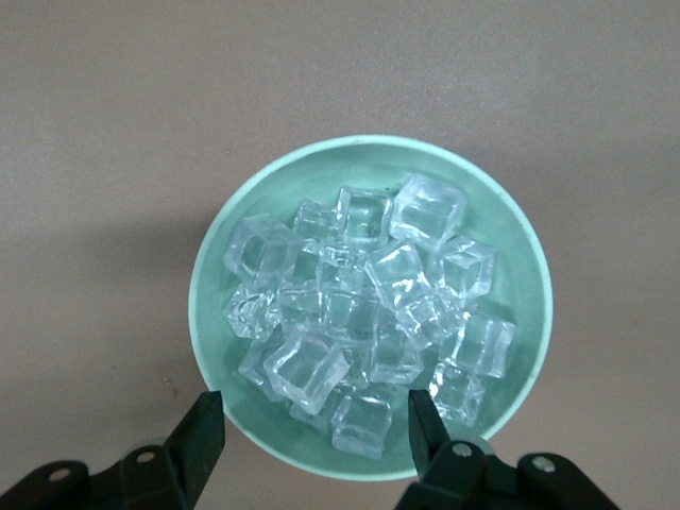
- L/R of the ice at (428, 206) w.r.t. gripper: right
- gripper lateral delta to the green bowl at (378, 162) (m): 0.024 right
